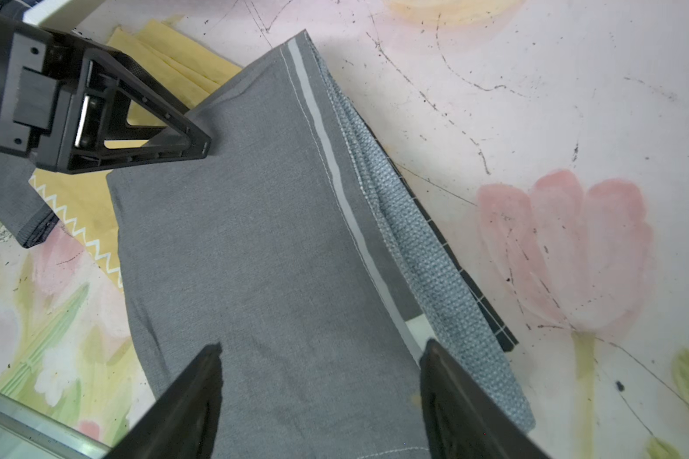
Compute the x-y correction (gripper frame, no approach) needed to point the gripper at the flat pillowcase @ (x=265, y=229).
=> 38 mm left and 28 mm down.
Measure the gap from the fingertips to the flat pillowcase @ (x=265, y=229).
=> 122 mm.
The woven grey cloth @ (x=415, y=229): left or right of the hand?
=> Right.
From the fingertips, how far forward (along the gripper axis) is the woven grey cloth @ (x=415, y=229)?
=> 96 mm.
